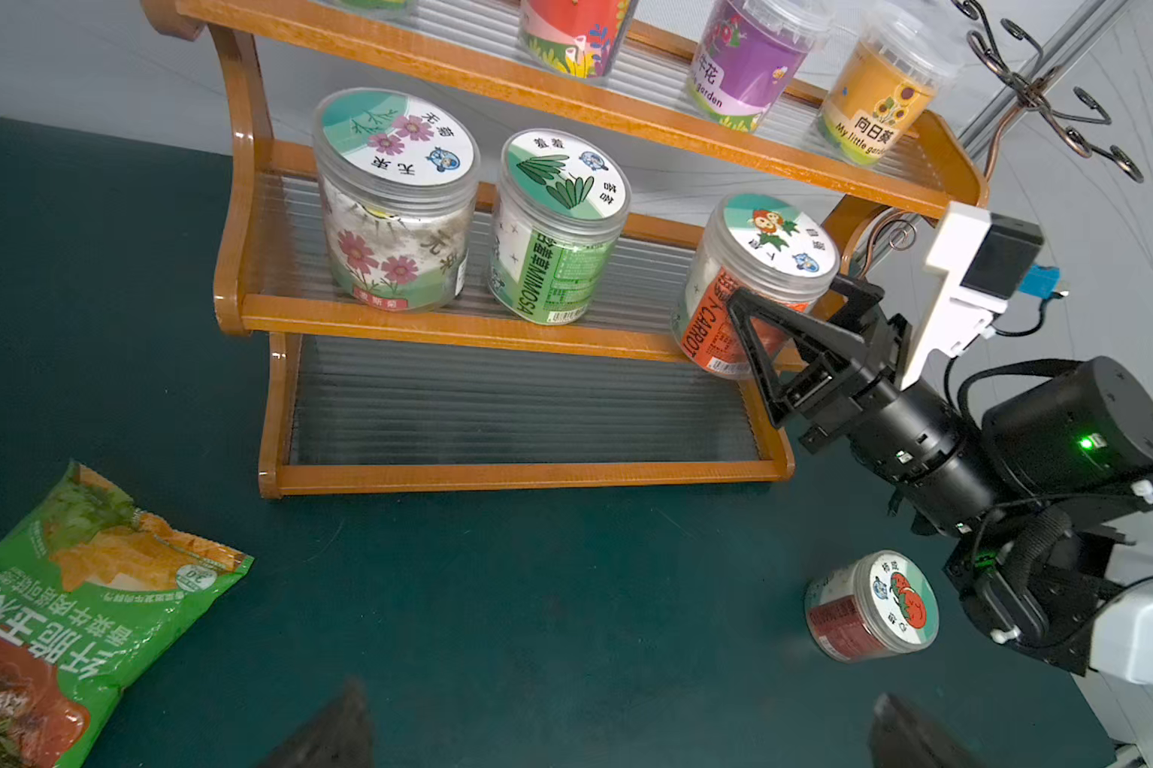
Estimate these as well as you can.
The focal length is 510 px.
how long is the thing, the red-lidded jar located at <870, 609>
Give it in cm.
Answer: close to 11.6 cm
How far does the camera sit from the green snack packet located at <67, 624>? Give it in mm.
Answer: 283 mm.
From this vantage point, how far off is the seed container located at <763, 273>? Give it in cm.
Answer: Around 29.1 cm.
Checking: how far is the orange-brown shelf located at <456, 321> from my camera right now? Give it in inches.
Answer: The camera is 13.1 in from the orange-brown shelf located at <456, 321>.
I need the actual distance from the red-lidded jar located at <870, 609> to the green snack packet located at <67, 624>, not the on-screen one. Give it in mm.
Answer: It's about 555 mm.
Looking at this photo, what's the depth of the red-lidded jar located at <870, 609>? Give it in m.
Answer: Looks like 0.445 m.
